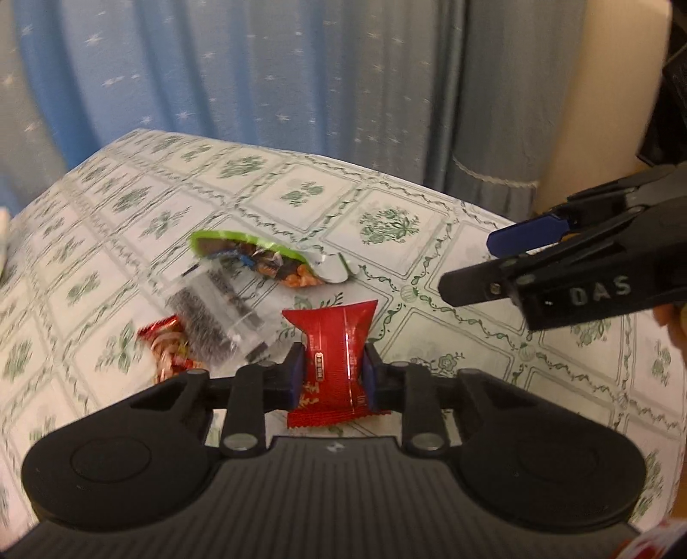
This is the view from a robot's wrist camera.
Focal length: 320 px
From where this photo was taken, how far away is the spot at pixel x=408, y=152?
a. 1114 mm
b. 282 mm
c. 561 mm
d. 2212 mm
a. 1114 mm
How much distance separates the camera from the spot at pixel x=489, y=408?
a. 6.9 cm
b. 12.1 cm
a. 6.9 cm
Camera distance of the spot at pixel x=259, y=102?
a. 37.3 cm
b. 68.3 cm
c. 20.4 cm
b. 68.3 cm
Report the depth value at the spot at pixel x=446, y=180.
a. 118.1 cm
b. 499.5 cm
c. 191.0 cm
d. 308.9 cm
a. 118.1 cm
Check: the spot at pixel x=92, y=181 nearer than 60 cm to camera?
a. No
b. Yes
b. Yes
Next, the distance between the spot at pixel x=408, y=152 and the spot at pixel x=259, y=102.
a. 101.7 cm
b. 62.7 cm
b. 62.7 cm
